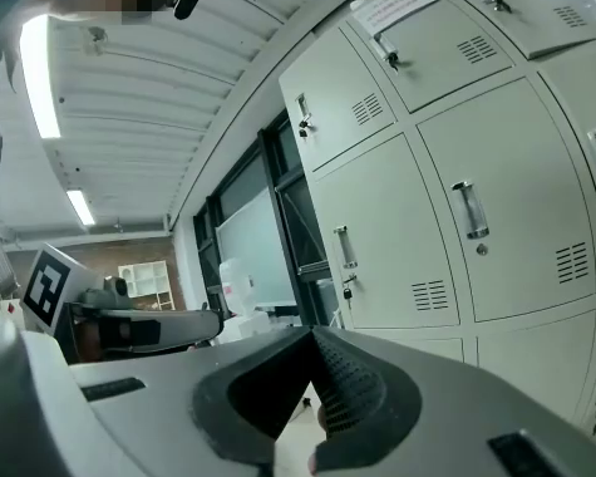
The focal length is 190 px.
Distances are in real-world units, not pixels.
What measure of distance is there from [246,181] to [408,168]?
2327 mm

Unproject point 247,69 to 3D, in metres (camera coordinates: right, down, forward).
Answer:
(-0.496, -1.539, 1.381)

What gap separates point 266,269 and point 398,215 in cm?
184.0

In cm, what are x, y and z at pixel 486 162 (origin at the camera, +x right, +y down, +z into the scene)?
(33.3, -13.8, 23.0)

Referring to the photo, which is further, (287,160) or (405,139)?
(287,160)

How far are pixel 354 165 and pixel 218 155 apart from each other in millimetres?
2247

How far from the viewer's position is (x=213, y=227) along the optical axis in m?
3.013

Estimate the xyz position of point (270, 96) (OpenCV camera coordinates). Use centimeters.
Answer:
(-27.4, -128.7, 148.1)

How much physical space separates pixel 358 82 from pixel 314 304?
161.8 centimetres

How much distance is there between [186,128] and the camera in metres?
1.865

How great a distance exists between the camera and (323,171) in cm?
49.8

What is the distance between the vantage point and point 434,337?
320mm

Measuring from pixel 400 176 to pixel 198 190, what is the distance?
3178 millimetres

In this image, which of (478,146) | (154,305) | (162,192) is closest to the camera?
(478,146)

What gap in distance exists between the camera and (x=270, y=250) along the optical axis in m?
1.996

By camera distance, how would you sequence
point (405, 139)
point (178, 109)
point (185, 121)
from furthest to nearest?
point (185, 121), point (178, 109), point (405, 139)

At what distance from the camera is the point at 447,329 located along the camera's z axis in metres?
0.302

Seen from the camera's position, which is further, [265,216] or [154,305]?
[154,305]

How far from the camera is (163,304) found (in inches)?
143.55

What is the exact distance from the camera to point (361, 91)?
384 millimetres

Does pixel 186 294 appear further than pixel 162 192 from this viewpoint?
Yes

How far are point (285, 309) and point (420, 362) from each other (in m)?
2.812

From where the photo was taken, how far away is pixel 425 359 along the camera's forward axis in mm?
60
